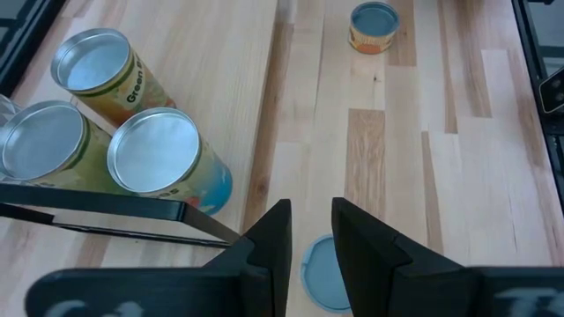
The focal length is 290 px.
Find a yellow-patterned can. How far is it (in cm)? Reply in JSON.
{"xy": [374, 18], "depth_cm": 39.4}
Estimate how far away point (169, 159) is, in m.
0.207
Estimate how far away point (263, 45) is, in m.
0.368
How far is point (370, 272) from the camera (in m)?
0.069
